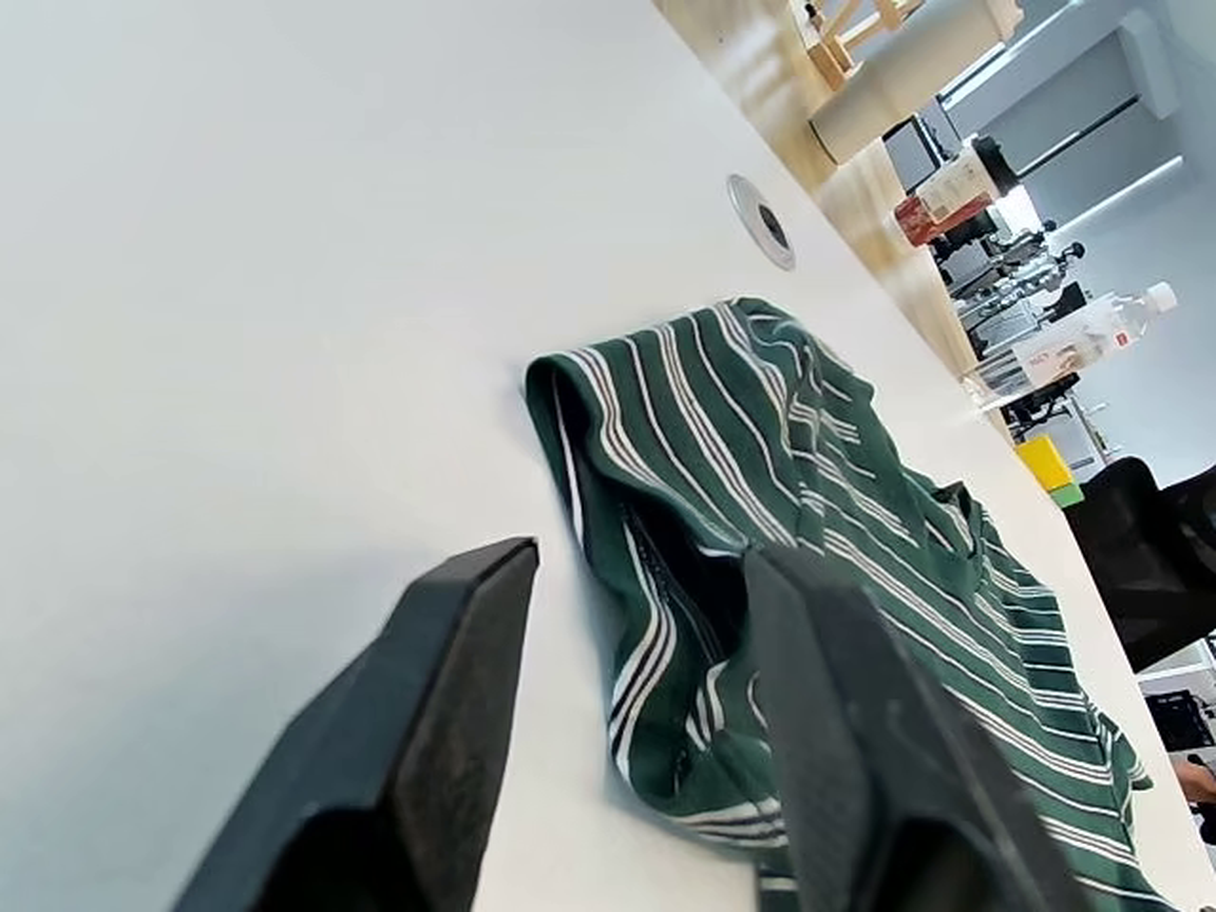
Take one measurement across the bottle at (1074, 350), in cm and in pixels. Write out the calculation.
True size ≈ 5.3 cm
Endpoints: (1060, 322), (1082, 366)
Size in the image = √((1082 - 1060)² + (366 - 322)²) = 49 px
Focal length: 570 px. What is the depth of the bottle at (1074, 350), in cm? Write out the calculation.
Distance = focal length · true size / size in the image = 570 · 5.3 / 49 = 61.7 cm
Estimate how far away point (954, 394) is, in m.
0.520
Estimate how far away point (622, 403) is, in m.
0.157
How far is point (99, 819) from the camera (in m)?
0.063
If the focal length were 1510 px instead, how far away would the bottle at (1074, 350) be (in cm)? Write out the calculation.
Distance = focal length · true size / size in the image = 1510 · 5.3 / 49 = 163.3 cm
